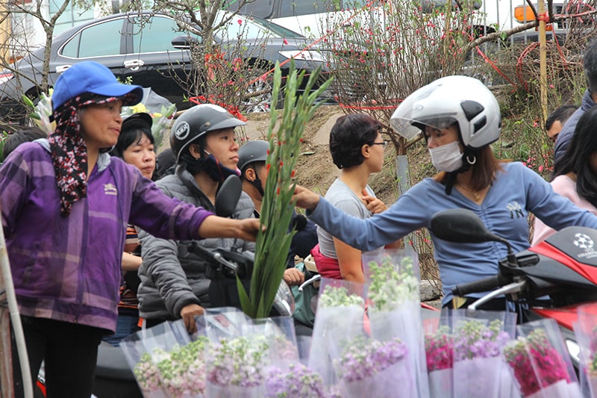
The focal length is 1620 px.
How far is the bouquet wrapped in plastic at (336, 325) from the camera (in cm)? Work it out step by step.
Opposite edges: (346, 281), (329, 385)
Actual size ~ 32.0 cm
Size in pixels = sqrt((346 - 329)**2 + (385 - 281)**2) = 105 px
Depth = focal length * actual size / size in pixels = 1620 * 32.0 / 105 = 493.7 cm
